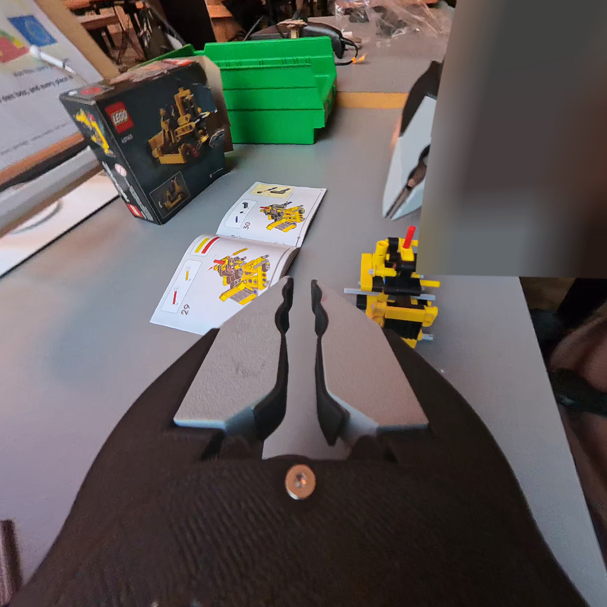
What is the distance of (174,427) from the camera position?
0.063 m

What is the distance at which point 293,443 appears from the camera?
6.19 inches

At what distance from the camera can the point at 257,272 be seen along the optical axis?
225 millimetres

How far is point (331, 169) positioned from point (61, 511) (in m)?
0.421

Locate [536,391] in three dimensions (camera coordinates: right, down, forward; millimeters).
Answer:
(154, 58, 168)

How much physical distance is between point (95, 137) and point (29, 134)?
6.9 centimetres

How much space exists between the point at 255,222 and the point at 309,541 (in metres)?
0.285

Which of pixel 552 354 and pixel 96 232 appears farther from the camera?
pixel 96 232

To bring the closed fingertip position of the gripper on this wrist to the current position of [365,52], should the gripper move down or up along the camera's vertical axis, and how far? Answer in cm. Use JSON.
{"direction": "up", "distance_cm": 67.1}

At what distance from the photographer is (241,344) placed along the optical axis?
8.7cm

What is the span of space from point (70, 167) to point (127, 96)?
0.090m

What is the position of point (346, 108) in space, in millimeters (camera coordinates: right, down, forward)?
(87, -397, 520)

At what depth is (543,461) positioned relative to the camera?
14.5 cm

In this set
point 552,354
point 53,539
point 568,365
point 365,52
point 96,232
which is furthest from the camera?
point 365,52

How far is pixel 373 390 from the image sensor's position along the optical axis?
0.072m

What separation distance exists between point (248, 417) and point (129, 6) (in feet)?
19.144

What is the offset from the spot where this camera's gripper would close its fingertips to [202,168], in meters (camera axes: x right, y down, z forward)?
(-0.134, -0.164, 0.184)

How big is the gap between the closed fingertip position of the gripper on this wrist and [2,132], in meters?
0.310

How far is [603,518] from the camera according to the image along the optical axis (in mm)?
147

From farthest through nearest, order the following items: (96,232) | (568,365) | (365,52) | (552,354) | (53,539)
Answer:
(365,52) > (96,232) > (552,354) > (568,365) > (53,539)

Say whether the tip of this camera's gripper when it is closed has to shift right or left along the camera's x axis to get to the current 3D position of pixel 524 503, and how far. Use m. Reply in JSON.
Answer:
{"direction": "right", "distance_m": 0.044}

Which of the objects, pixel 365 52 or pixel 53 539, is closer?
pixel 53 539

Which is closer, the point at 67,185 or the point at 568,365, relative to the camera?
the point at 568,365

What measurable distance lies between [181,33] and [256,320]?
967 mm

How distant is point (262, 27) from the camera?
82.0 cm

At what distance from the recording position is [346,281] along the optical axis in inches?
9.28

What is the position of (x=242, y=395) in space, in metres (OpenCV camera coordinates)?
(-0.017, 0.025, 0.071)
